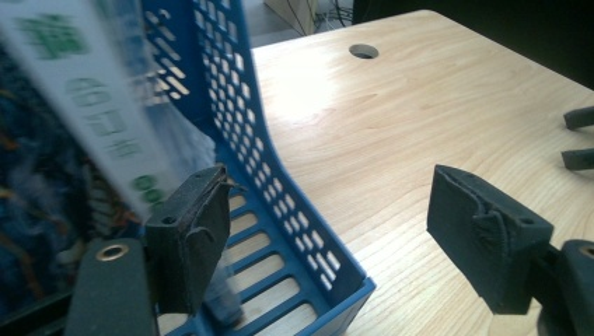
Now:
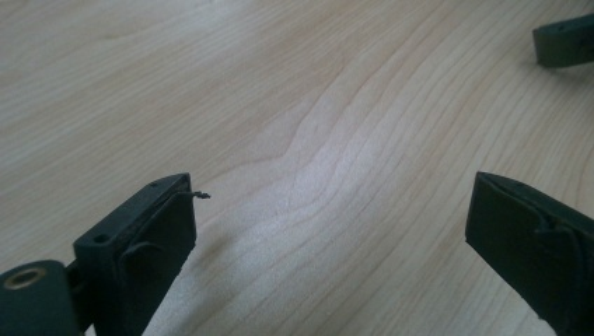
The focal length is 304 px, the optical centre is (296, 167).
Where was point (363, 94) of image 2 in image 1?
[480, 167]
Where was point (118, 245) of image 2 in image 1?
on the gripper
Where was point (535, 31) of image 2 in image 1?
[562, 153]
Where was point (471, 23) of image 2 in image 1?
[532, 146]
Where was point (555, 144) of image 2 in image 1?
[575, 203]
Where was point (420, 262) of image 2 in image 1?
hidden
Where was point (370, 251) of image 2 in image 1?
hidden
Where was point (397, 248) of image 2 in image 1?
hidden
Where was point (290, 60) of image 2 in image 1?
[447, 148]
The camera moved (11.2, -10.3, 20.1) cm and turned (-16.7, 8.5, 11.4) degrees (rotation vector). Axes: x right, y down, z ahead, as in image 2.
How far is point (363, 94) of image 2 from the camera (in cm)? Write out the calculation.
Match in image 1: (480, 167)
Lens distortion: small
Corrected for the turn = (480, 167) rotated by (16.7, -8.5, -11.4) degrees = (420, 47)
Shift in x = 420 - 363 = 57 px
Pixels from centre = 420 - 296 = 124 px
Depth = (focal length * move right - pixels from centre * move ahead) / shift = (304 * 11.2 - 124 * 20.1) / 57 = (3404.8 - 2492.4) / 57 = 912.4 / 57 = 16.0 cm
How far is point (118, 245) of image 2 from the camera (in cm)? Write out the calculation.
Match in image 1: it moves with the camera, so can't triangulate
Estimated depth ≈ 5.9 cm
